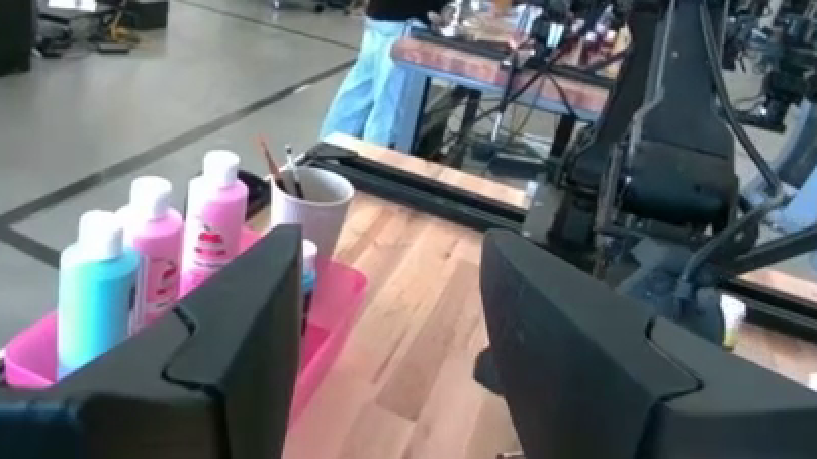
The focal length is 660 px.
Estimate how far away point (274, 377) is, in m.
0.08
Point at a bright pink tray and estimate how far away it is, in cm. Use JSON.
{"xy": [340, 292], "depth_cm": 60.5}
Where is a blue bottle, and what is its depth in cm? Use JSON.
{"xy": [98, 263], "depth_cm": 41.4}
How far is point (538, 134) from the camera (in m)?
2.79
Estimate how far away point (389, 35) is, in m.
2.10
